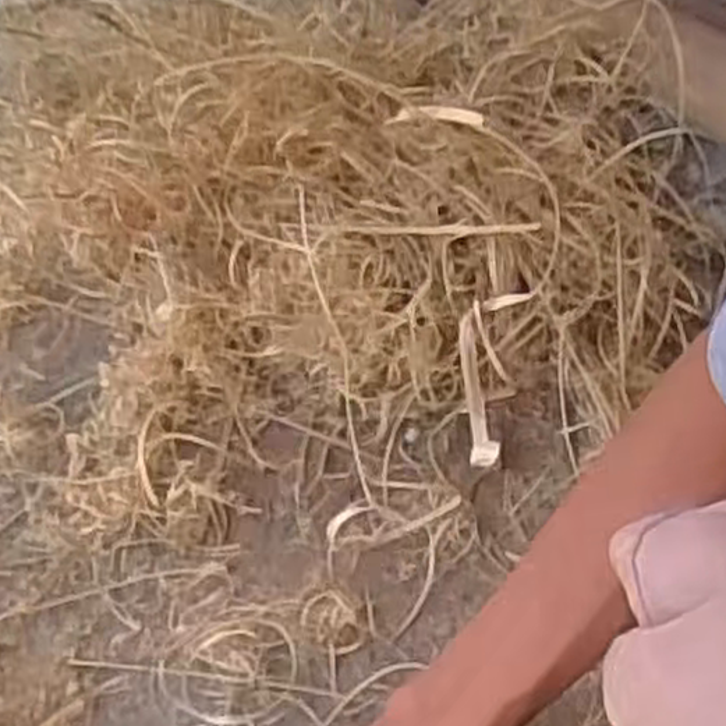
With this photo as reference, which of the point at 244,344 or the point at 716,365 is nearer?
the point at 716,365

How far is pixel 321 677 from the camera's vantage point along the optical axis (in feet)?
2.14

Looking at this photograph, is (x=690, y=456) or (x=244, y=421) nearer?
(x=690, y=456)

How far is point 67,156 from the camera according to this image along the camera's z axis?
0.91 m

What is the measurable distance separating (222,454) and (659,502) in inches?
14.40

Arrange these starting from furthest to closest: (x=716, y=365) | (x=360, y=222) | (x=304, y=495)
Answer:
1. (x=360, y=222)
2. (x=304, y=495)
3. (x=716, y=365)

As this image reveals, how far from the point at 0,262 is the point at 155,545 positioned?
0.28 metres

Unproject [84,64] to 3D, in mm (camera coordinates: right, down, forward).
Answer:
(-230, -249, 947)

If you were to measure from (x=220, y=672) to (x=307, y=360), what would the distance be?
248 mm

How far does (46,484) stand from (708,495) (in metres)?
0.48

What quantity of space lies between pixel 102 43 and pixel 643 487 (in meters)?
0.67

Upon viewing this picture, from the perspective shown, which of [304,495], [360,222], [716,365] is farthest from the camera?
[360,222]

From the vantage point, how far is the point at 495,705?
459 millimetres

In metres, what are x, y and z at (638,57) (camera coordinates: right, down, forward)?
(0.210, -0.231, 0.817)

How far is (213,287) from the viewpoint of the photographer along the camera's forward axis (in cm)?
84.1

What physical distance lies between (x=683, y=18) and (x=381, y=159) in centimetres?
25.3

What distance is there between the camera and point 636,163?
85.5cm

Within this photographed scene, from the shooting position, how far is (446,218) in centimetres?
80.7

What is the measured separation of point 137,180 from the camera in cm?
85.9

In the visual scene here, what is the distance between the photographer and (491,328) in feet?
2.52

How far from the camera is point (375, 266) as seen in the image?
0.82 metres

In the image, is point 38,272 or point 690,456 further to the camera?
point 38,272

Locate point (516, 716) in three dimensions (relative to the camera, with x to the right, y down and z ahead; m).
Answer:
(0.065, 0.149, 0.458)
